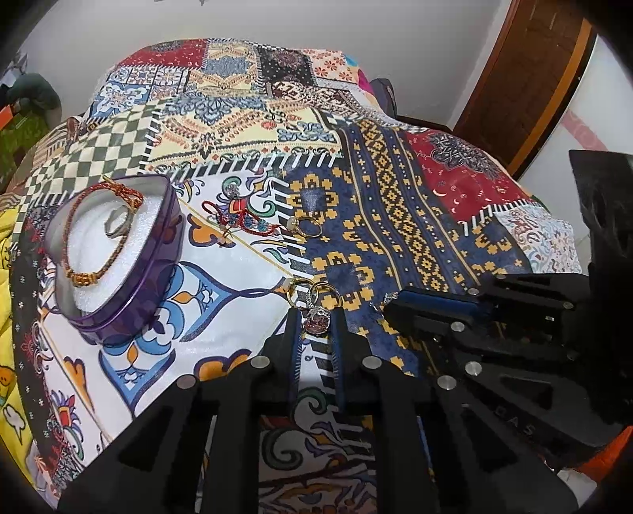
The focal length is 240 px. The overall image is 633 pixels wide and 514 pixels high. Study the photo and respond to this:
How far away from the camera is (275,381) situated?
2.83 inches

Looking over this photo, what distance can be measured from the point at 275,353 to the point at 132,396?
0.076m

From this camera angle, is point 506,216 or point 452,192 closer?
point 506,216

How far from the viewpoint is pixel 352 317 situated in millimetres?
134

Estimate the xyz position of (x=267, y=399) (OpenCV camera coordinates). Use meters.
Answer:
(-0.016, 0.045, 0.065)

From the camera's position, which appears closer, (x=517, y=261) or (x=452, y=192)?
(x=517, y=261)

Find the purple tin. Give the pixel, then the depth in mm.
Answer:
(119, 253), 97 mm

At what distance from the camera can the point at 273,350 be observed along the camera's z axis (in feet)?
0.285

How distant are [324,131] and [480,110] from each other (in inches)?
79.53

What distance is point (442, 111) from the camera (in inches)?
64.24

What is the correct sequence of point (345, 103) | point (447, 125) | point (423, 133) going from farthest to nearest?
1. point (447, 125)
2. point (345, 103)
3. point (423, 133)

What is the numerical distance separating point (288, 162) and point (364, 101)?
1.549ft

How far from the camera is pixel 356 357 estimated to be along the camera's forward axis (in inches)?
3.27

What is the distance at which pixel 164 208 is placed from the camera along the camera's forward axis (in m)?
0.111

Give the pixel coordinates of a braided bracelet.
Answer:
[99, 233]

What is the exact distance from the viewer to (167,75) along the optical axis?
35.4 centimetres

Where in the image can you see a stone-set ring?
(317, 318)

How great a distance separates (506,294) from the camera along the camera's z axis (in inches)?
4.10

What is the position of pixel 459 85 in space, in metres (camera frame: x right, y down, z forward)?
(1.181, -1.403, 1.390)

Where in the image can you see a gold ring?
(307,225)

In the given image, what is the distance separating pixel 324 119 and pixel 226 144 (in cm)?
11.8

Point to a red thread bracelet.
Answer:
[241,221]
